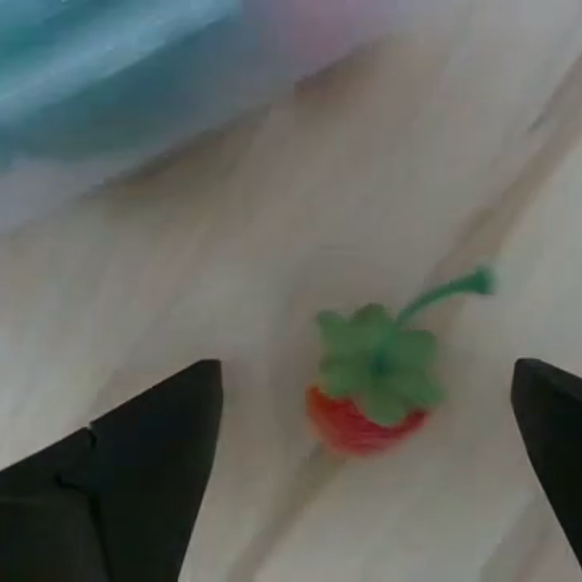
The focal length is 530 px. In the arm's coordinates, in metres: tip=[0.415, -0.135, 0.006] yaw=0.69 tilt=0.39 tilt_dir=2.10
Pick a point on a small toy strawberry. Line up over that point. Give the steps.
Small toy strawberry: at (369, 388)
Going straight down, the gripper lands at: (372, 387)
Offset right in the image: about -0.001 m
Offset up in the image: about 0.000 m
Image right, in the arm's axes = (cos(yaw), sin(yaw)) = (cos(0.69), sin(0.69)) = (0.771, 0.637)
Image up, in the arm's axes = (-sin(yaw), cos(yaw)) = (-0.637, 0.771)
Move = offset right * image right + offset up * image up = -0.001 * (0.771, 0.637) + 0.000 * (-0.637, 0.771) = (-0.001, -0.001) m
Goal = tip + move = (0.415, -0.135) + (-0.001, -0.001) = (0.414, -0.136) m
Distance to move = sqrt((-0.001)^2 + (-0.001)^2) = 0.001 m
Already lined up (within 0.02 m)? 0.001 < 0.02, so yes
